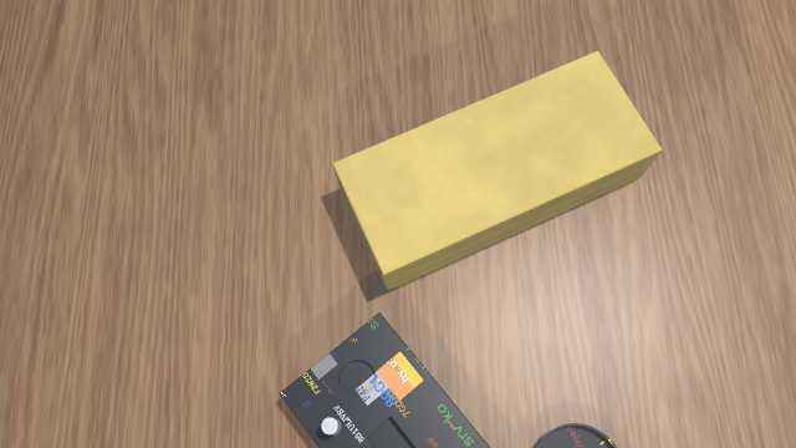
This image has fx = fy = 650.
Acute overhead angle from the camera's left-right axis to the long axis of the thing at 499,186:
24°
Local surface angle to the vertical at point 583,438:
90°
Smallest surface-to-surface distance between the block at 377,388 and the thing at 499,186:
1.6 cm
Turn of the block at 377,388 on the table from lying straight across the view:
51°
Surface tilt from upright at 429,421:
90°
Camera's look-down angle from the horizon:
71°
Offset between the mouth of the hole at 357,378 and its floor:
0.3 cm
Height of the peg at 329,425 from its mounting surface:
1.5 cm
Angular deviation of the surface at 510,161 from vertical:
90°
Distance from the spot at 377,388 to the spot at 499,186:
13.2 cm
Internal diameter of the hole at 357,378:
2.1 cm
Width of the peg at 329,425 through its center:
0.9 cm
